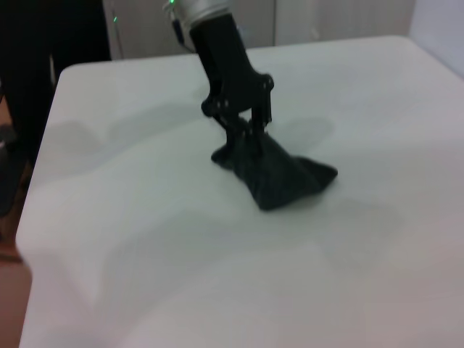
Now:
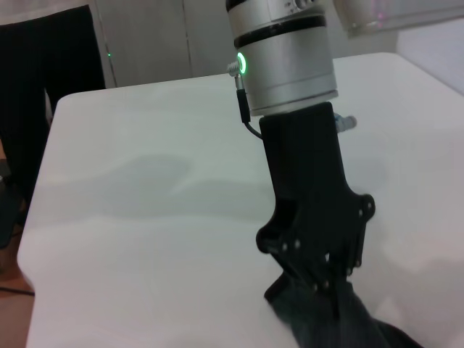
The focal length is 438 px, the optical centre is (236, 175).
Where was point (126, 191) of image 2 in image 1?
[126, 170]
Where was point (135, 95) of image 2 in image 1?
[138, 70]
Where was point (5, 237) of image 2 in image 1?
[6, 205]
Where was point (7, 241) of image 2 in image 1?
[8, 209]
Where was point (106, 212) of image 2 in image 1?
[106, 192]
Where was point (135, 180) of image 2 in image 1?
[135, 160]
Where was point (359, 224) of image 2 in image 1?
moved
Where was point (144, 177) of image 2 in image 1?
[145, 156]
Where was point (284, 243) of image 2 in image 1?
moved
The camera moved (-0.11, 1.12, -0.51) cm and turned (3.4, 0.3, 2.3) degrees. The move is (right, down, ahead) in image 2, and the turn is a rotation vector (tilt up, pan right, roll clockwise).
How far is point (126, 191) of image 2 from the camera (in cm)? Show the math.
Match in image 1: (126, 170)
Lens distortion: small
Corrected for the turn = (126, 170) rotated by (-3.4, -0.3, -2.3) degrees = (124, 200)
Shift in y = 200 - 191 = 9 px, too small to triangulate
Depth by eye ≈ 49.1 cm
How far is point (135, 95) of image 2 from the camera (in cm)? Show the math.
Match in image 1: (138, 70)
Lens distortion: small
Corrected for the turn = (138, 70) rotated by (-3.4, -0.3, -2.3) degrees = (133, 101)
Shift in y = 101 - 95 = 6 px, too small to triangulate
Depth by eye ≈ 69.8 cm
